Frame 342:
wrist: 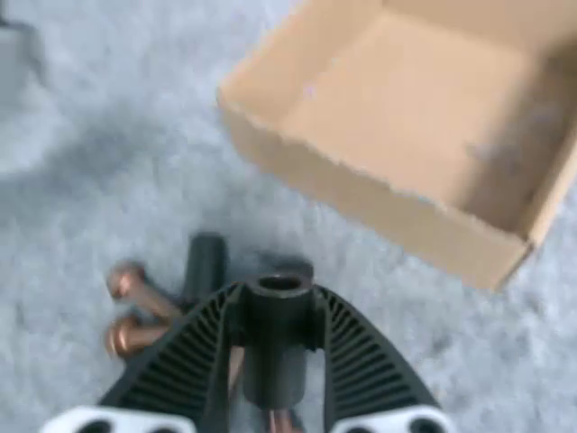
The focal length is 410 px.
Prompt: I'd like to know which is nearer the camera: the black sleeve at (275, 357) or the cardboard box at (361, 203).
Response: The black sleeve.

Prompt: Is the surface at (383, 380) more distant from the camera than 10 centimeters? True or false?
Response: False.

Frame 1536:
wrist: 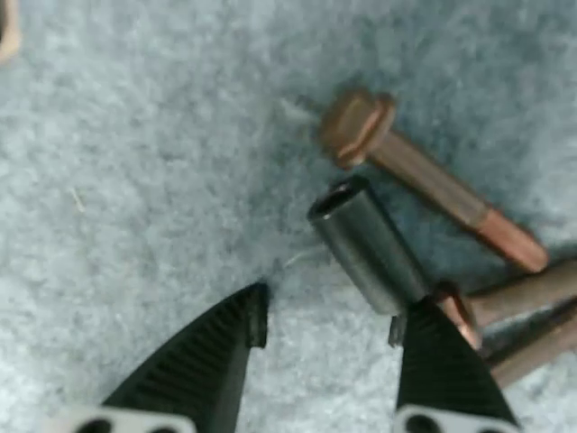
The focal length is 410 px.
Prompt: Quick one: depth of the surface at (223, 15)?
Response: Approximately 9.6 centimeters.

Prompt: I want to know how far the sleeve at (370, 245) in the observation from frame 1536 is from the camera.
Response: Approximately 10.8 centimeters.

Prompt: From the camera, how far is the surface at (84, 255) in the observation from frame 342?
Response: Approximately 22.1 centimeters.

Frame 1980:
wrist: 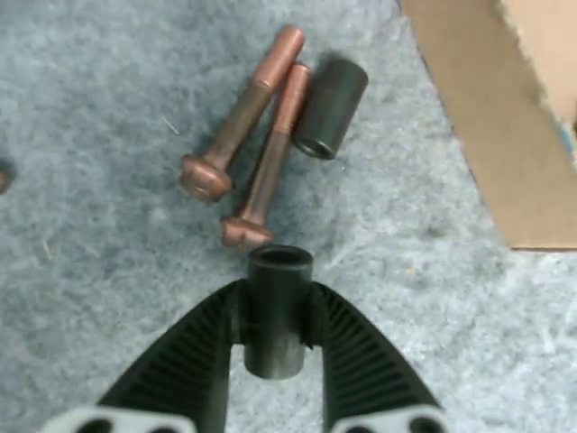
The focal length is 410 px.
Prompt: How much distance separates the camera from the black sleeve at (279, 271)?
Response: Approximately 11.3 centimeters.

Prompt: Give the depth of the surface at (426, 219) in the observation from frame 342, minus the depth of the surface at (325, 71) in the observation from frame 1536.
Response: 6.7 centimeters.

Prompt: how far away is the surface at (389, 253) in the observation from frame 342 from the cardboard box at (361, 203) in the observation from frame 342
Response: Approximately 2.9 centimeters.

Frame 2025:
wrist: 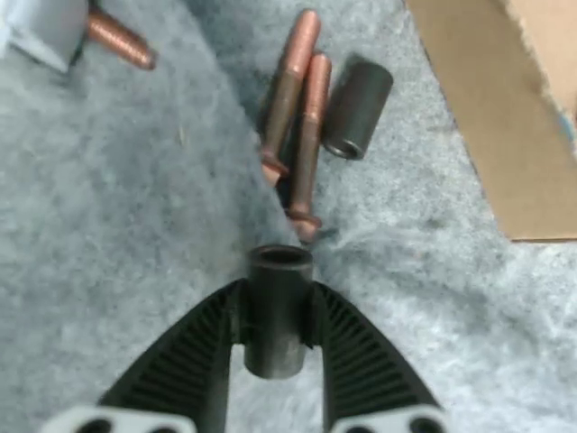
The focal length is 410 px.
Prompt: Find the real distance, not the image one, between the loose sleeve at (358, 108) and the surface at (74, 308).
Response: Approximately 12.4 centimeters.

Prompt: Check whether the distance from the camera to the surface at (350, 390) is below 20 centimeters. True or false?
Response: True.

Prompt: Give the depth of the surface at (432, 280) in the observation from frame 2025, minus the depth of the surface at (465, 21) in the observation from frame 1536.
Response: 6.8 centimeters.

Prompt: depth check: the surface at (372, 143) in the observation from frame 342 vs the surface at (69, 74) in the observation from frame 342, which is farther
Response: The surface at (69, 74) in the observation from frame 342.

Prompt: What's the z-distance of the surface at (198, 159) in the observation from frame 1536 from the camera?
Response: Approximately 10.6 centimeters.

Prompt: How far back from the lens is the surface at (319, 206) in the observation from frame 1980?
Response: Approximately 16.1 centimeters.

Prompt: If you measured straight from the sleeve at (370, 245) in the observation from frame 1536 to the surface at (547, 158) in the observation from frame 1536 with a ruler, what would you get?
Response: Approximately 5.8 centimeters.

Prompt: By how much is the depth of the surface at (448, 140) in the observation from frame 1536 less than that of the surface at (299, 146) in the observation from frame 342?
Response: 7.3 centimeters.

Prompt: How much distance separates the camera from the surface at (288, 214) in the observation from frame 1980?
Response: Approximately 15.7 centimeters.

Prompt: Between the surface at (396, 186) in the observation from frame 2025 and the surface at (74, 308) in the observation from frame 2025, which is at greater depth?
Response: The surface at (396, 186) in the observation from frame 2025.

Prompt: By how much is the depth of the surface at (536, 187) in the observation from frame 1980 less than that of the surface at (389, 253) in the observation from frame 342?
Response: 5.2 centimeters.

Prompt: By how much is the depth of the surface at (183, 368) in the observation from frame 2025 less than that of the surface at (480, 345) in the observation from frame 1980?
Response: 8.2 centimeters.

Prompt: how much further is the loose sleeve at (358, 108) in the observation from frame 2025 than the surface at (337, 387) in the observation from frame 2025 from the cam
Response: Approximately 6.8 centimeters.

